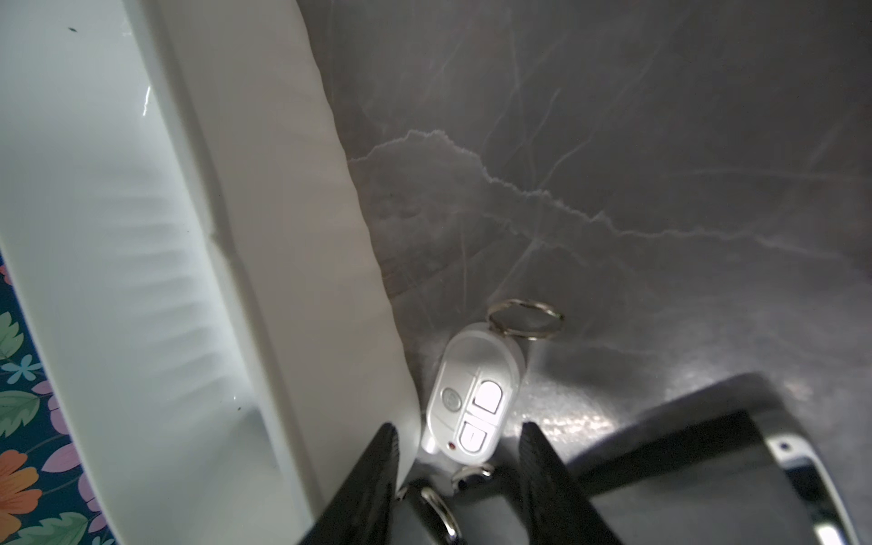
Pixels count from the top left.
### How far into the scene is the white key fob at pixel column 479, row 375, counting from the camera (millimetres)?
It's about 108 millimetres away.

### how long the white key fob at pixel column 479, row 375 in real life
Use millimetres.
I'd guess 50 millimetres.

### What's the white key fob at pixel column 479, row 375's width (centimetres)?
I'd say 2.8 centimetres.

